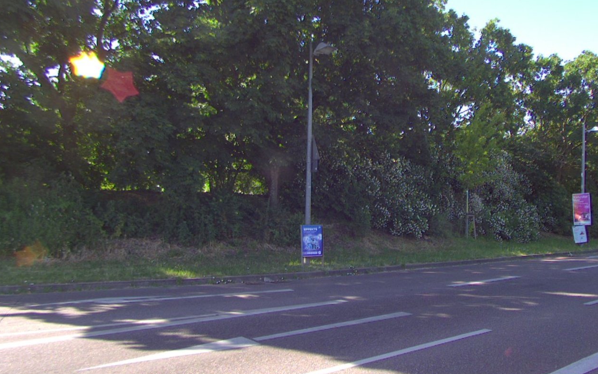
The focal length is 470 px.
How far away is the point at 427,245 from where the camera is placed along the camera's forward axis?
1972cm

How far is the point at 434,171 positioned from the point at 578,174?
11.3m

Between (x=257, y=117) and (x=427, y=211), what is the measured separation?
10.00 meters

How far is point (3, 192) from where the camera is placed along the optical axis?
1297 cm

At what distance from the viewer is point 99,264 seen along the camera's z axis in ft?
39.3

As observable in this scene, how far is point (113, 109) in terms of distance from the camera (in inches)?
472

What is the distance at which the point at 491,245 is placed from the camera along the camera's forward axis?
68.2ft

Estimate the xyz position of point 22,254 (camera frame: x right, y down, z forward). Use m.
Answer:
(-6.90, 1.64, 12.02)

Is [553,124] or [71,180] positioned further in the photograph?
[553,124]

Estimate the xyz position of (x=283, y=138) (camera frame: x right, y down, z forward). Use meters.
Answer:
(-0.45, -1.45, 14.87)

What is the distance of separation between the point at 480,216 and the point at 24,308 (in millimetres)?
20218

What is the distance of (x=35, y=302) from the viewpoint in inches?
332

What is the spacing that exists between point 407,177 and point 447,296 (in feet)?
43.2

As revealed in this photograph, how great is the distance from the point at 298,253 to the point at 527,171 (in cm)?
2137

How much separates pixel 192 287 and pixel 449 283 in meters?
5.85

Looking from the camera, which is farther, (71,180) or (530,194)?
(530,194)

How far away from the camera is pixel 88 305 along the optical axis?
8134 millimetres

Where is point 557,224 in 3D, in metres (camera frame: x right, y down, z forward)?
(15.96, 2.25, 28.47)

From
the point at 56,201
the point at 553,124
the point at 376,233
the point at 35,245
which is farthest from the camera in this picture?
the point at 553,124

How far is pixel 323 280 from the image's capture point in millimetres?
11463

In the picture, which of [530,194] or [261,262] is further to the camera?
[530,194]

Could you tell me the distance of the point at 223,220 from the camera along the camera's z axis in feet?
50.1

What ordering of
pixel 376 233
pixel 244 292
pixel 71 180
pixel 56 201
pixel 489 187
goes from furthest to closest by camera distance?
pixel 489 187 > pixel 376 233 > pixel 71 180 > pixel 56 201 > pixel 244 292
